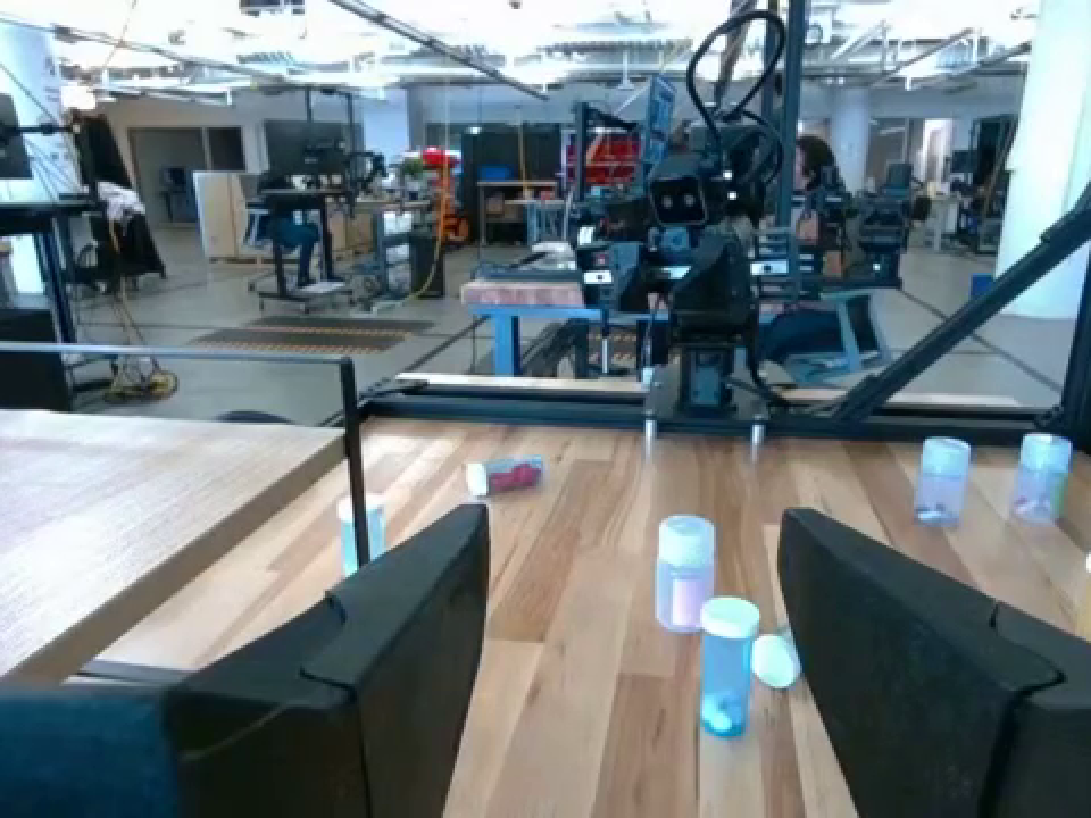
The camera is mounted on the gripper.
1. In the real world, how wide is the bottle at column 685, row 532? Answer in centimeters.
3.2 cm
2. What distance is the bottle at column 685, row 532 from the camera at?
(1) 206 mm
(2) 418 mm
2
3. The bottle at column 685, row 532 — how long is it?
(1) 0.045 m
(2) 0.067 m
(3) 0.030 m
2
